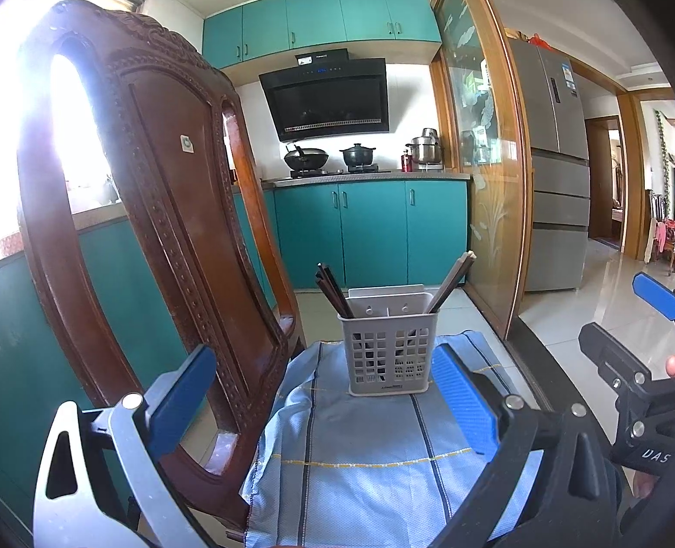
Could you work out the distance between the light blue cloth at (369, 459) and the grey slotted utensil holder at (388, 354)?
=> 16 centimetres
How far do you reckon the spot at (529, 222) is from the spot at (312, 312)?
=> 132 centimetres
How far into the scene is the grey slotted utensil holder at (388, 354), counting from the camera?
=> 39 centimetres
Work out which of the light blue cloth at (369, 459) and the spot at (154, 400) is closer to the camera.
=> The spot at (154, 400)
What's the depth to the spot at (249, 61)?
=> 145 centimetres
